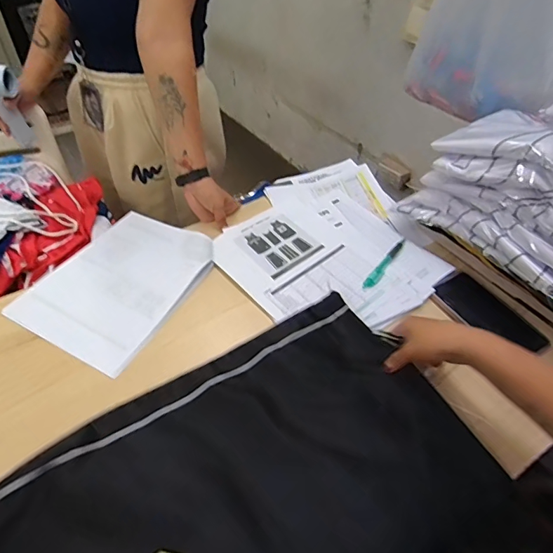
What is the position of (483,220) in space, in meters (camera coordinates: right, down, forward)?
(0.298, -0.080, 0.627)

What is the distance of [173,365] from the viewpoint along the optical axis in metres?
0.585

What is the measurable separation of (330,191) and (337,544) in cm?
59.7

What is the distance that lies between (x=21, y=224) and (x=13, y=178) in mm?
164

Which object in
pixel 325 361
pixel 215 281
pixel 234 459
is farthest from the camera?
pixel 215 281

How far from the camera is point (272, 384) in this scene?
0.556m

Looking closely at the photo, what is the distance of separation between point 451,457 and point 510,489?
2.60 inches

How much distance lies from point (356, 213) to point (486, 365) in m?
0.403

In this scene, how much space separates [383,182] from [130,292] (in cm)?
125.4

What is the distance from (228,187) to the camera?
2510mm

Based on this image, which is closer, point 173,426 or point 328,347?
point 173,426

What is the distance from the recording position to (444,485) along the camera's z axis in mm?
484

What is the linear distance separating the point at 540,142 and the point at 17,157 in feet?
3.200

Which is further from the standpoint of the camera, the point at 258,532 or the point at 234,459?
the point at 234,459

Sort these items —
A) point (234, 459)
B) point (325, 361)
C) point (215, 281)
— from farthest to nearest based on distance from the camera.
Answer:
point (215, 281) > point (325, 361) > point (234, 459)

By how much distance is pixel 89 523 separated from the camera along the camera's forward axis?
454mm

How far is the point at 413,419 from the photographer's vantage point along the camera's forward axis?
0.525 metres

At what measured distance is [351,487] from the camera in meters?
0.488

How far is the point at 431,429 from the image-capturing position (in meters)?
0.520

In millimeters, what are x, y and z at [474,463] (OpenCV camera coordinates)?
(227, 214, 499)

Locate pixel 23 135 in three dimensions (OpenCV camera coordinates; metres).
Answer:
(-0.511, -0.286, 0.880)

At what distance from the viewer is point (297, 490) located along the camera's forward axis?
1.587 ft

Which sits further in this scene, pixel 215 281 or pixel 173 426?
pixel 215 281
